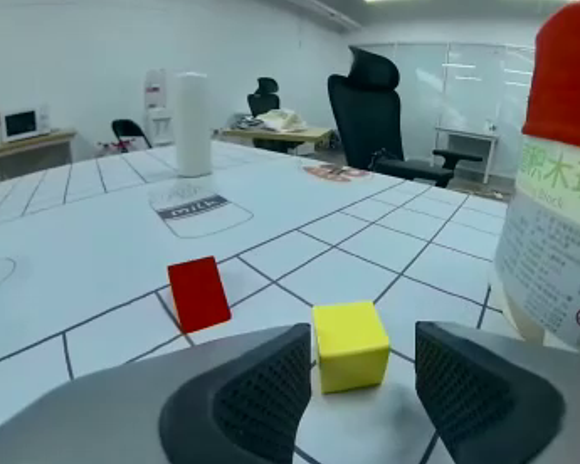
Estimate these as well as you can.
How far away does the yellow block located at (348, 347) sit from the point where this was shot? No need to be exact.
Answer:
0.1 m
How far away does the spot at (291, 0) sit from the point where this was shot? No need to be exact.
Answer:
3.4 m
How far away does the spot at (261, 135) sit from the point where this was shot? No need to be exact.
Answer:
1.5 m
How far away does the spot at (505, 133) sit from the point where this was shot? No need to be exact.
Answer:
3.0 m
How far away does the spot at (515, 49) sit from the point where this was shot? No need to be exact.
Answer:
2.4 m
How far away does the spot at (185, 258) sit from the point where this was shot? No need to be exact.
Answer:
0.2 m
Estimate how far from the lens the spot at (382, 31) is. No need to be exact.
Answer:
4.0 m
Depth comparison between the spot at (485, 392) and the red block located at (197, 291): which is farther?
Answer:
the red block located at (197, 291)
